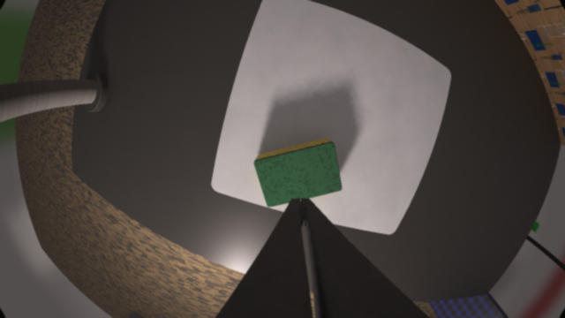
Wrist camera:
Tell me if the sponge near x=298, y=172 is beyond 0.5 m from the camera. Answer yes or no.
No.
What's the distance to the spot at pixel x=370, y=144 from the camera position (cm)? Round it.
~30 cm.
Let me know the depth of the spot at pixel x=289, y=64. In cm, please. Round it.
~27 cm.
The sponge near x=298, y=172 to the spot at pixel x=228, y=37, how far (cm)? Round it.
~23 cm.
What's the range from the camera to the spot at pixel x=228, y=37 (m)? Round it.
~0.26 m.
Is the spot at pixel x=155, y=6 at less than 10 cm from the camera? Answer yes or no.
No.
